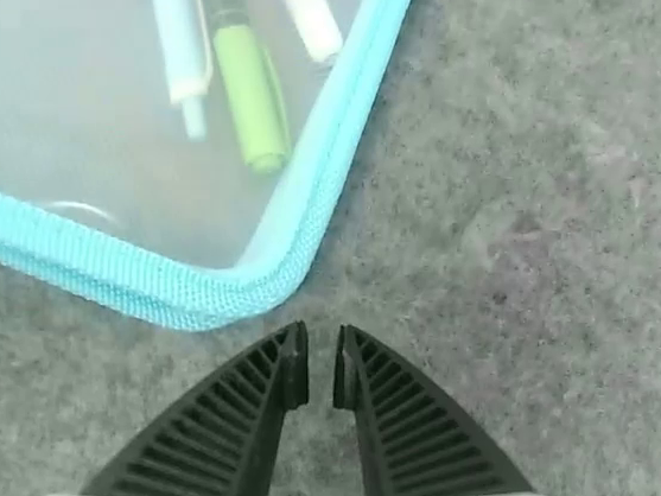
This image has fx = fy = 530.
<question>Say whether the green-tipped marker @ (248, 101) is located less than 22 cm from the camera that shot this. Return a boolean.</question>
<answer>True</answer>
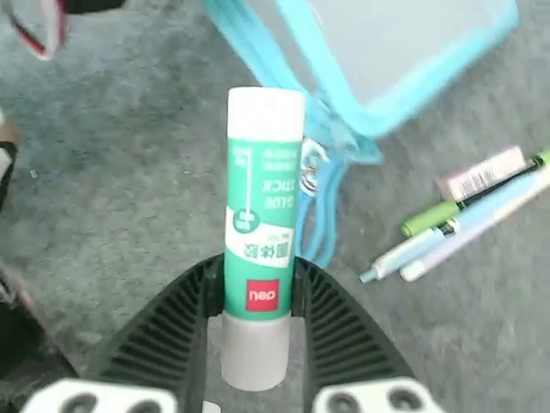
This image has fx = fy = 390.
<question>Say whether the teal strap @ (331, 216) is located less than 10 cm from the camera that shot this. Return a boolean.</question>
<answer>False</answer>
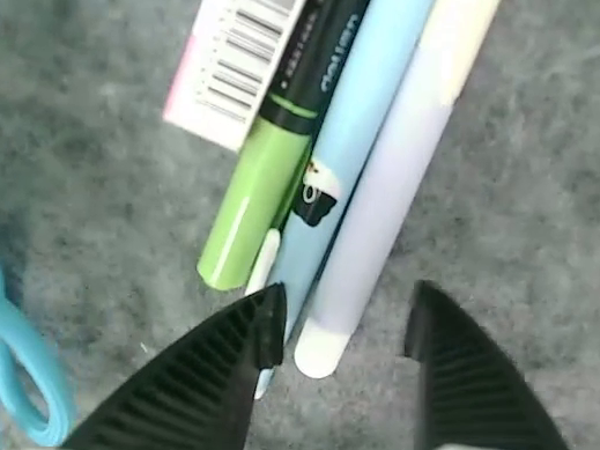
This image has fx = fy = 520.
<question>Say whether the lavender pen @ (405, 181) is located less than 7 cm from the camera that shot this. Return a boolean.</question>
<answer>False</answer>
